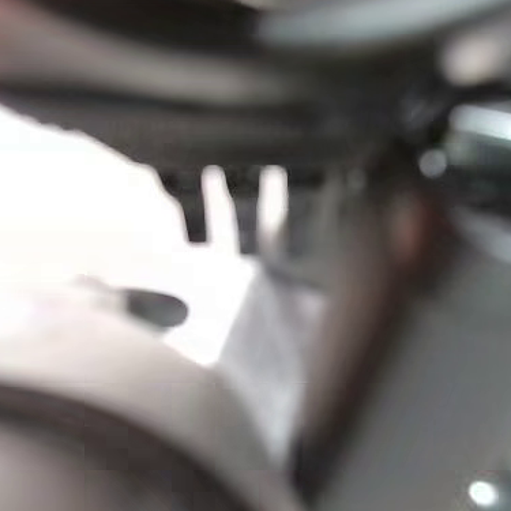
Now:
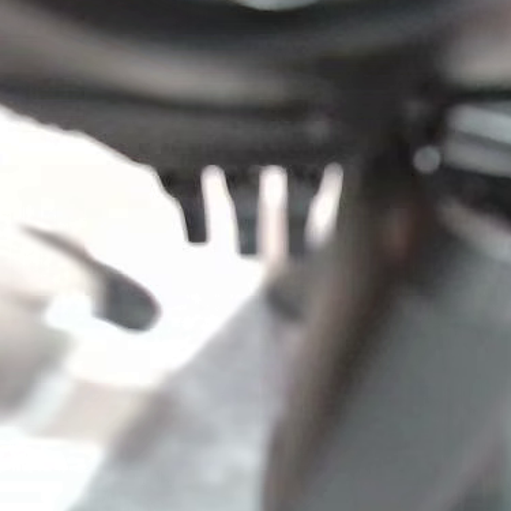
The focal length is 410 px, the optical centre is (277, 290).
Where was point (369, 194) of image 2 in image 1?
on the gripper
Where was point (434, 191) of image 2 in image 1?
on the gripper
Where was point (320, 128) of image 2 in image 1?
on the gripper
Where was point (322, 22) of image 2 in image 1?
on the gripper
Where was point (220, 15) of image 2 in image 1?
on the gripper
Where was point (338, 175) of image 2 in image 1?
on the gripper
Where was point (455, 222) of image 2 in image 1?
on the gripper
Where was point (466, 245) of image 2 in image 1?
on the gripper
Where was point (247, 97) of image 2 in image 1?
on the gripper
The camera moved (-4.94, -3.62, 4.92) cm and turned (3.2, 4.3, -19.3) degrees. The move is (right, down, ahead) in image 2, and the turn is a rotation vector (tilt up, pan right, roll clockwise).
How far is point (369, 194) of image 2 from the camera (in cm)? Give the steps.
In image 1: it moves with the camera, so can't triangulate
Depth ≈ 6.2 cm
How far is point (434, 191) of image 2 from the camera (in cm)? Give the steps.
In image 1: it moves with the camera, so can't triangulate
Depth ≈ 5.0 cm
